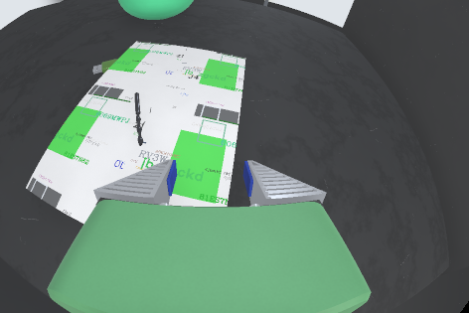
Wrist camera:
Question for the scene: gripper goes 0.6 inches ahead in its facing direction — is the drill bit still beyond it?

Yes

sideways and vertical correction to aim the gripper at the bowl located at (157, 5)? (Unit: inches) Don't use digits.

Left by three inches; up by six inches

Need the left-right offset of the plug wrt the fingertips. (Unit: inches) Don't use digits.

Left by five inches

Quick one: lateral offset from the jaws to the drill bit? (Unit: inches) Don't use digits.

Left by two inches

